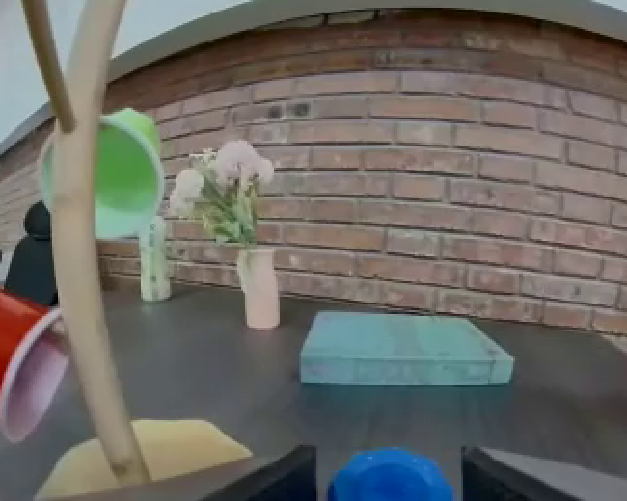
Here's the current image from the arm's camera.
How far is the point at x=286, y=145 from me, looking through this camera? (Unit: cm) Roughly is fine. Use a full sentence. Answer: The point at x=286, y=145 has a depth from the camera of 71 cm.
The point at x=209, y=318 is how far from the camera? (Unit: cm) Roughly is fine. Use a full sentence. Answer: In camera coordinates, the point at x=209, y=318 has a depth of 53 cm.
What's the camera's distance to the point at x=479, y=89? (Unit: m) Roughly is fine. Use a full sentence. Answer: The distance between the lens and the point at x=479, y=89 is 0.53 m.
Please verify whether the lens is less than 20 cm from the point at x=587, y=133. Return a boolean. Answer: False
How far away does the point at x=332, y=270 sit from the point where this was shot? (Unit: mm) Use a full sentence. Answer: Along the camera's viewing axis, the point at x=332, y=270 is 676 mm out.
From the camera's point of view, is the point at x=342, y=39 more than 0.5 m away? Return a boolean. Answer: True
